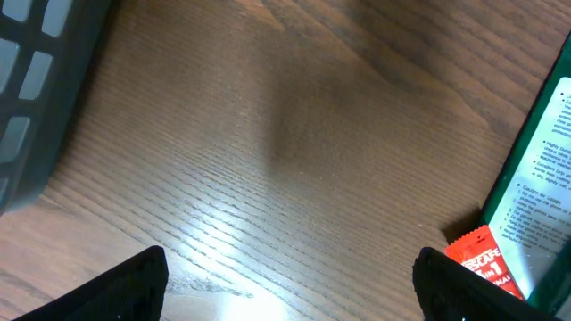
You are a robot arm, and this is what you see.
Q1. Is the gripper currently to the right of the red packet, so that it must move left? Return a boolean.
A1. False

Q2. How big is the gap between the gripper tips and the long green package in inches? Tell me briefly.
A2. The fingertips are 7.5 inches from the long green package.

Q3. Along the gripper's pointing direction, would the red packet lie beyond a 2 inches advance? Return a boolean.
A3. True

